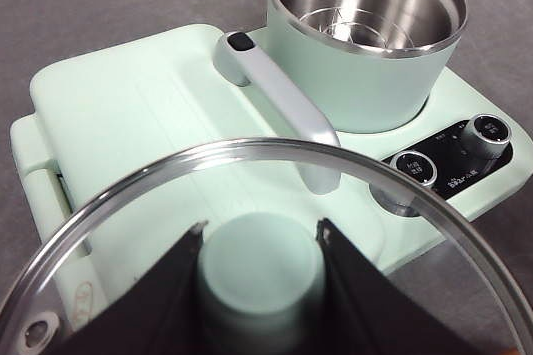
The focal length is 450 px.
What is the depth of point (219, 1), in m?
0.58
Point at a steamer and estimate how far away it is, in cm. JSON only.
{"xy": [334, 89], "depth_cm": 34.3}
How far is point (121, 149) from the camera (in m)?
0.31
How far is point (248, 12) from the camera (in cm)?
56.9
